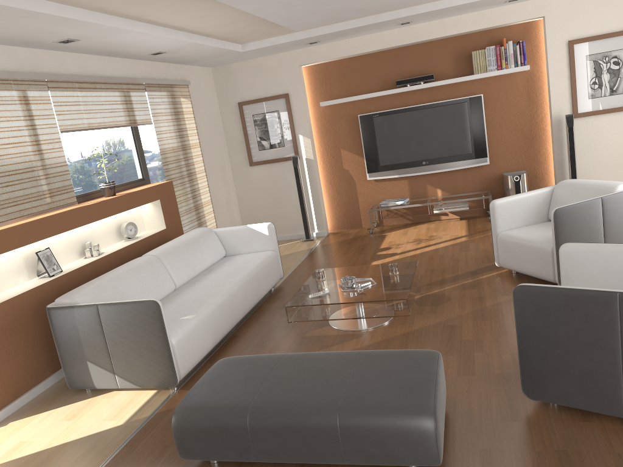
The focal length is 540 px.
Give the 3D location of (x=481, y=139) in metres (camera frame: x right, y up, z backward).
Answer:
(2.16, 1.19, -6.85)

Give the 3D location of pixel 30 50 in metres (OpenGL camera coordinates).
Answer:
(-2.24, 1.46, -4.30)

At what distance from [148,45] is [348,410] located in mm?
4022

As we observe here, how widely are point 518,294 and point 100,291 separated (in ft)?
9.15

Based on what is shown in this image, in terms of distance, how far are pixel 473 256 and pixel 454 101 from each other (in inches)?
93.8

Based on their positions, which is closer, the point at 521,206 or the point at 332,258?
the point at 521,206

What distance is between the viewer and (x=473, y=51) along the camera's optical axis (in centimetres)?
672

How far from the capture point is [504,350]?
11.1ft

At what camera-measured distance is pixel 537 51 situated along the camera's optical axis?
21.4 ft

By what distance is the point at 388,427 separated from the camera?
231cm

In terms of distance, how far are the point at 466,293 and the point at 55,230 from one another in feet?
10.9

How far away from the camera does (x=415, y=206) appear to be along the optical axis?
273 inches

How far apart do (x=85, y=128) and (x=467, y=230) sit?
4330 millimetres

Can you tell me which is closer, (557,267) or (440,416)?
(440,416)

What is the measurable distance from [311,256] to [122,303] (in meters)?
3.30

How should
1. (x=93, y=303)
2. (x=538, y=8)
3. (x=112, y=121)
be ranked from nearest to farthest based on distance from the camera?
(x=93, y=303) < (x=112, y=121) < (x=538, y=8)

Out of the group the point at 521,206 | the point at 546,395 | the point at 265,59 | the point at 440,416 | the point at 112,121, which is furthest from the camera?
the point at 265,59

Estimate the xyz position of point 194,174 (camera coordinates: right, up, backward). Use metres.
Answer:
(-1.43, 0.72, -6.62)

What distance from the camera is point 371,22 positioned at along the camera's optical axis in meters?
5.96

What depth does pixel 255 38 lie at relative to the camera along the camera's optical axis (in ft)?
20.2

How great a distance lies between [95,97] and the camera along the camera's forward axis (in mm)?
4976

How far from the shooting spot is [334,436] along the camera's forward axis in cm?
239

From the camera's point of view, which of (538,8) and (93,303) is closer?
(93,303)
